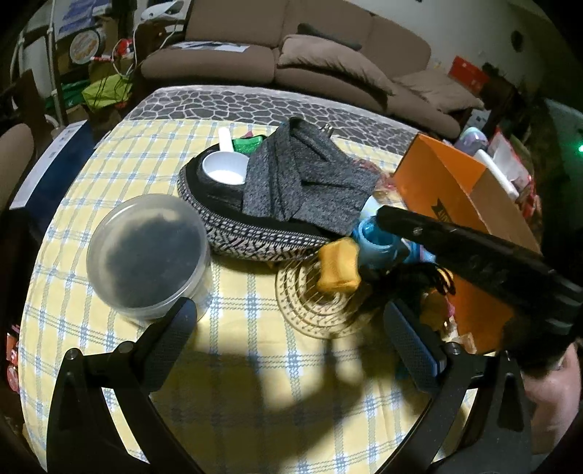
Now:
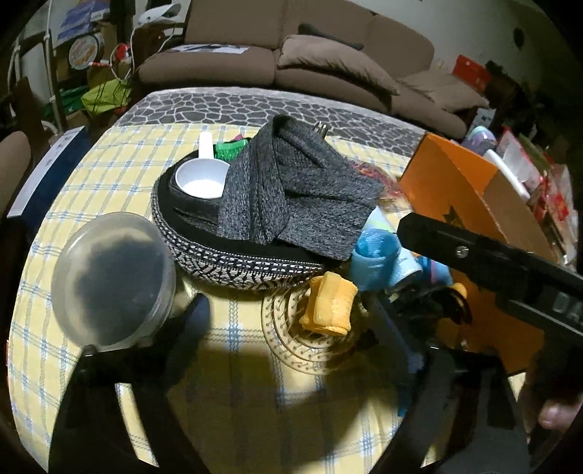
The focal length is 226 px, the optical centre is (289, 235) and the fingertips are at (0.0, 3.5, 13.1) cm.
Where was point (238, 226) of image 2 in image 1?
[261, 207]
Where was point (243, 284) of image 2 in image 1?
[265, 254]
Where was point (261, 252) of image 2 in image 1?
[282, 227]
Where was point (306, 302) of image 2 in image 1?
[315, 272]
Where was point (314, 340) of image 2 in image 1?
[321, 307]
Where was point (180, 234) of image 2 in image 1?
[213, 212]
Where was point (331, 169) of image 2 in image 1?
[336, 163]
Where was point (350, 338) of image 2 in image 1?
[354, 300]
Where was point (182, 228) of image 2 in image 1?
[214, 207]
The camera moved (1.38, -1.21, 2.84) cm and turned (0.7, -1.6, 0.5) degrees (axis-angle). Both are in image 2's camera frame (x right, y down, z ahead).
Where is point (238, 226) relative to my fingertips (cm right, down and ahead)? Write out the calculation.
Match in image 1: (261, 207)
Lens distortion: small
Without the rotation = (261, 207) rotated by (-0.7, 1.6, -0.5) degrees = (267, 210)
Parallax in x = 267 - 238 = 29 px
Pixels from centre = 267 - 289 = -22 px
Depth = (focal length · move right - pixels from centre · move ahead) / parallax = (226 · 1.38 - (-22) · 2.84) / 29 = (311.88 - (-62.48)) / 29 = 374.36 / 29 = 12.9 cm
Right of the camera = (x - centre x) · depth / focal length = (238 - 289) · 12.9 / 226 = -2.9 cm
Down from the camera = (y - centre y) · depth / focal length = (226 - 235) · 12.9 / 226 = -0.5 cm
From the fingertips = (right, down, depth) - fingertips = (-2.9, -0.5, 12.9) - (0.0, 3.5, 13.1) = (-2.9, -4.0, -0.2) cm
Between the fingers? no
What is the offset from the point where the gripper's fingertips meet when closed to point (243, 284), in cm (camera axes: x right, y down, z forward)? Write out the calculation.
Match in image 1: (265, 254)
Lens distortion: small
Without the rotation = (265, 254) rotated by (-0.7, 1.6, -0.5) degrees = (272, 257)
Parallax in x = 272 - 243 = 29 px
Pixels from centre = 272 - 289 = -17 px
Depth = (focal length · move right - pixels from centre · move ahead) / parallax = (226 · 1.38 - (-17) · 2.84) / 29 = (311.88 - (-48.28)) / 29 = 360.16 / 29 = 12.4 cm
Right of the camera = (x - centre x) · depth / focal length = (243 - 289) · 12.4 / 226 = -2.5 cm
Down from the camera = (y - centre y) · depth / focal length = (284 - 235) · 12.4 / 226 = 2.7 cm
From the fingertips = (right, down, depth) - fingertips = (-2.5, 2.7, 12.4) - (0.0, 3.5, 13.1) = (-2.5, -0.8, -0.7) cm
Between the fingers? maybe
